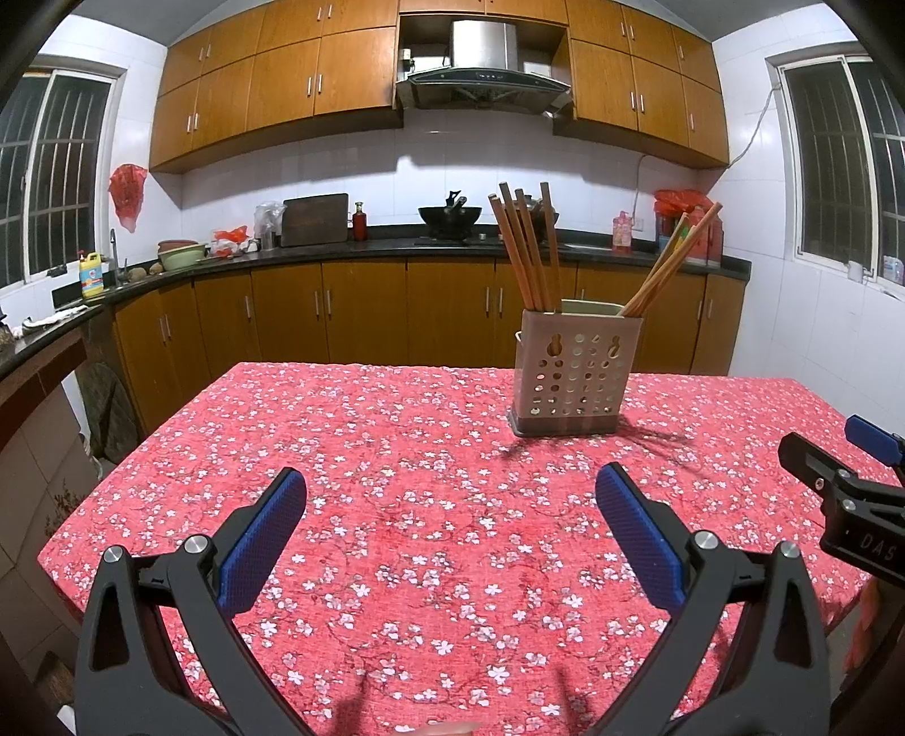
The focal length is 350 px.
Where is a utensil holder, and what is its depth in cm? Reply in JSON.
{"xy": [573, 359], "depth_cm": 34.7}
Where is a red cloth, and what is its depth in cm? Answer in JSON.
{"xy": [451, 568], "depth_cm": 22.1}
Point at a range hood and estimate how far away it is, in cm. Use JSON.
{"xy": [482, 77], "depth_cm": 121.7}
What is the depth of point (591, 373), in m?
0.36
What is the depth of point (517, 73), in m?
1.19
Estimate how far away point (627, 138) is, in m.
1.52
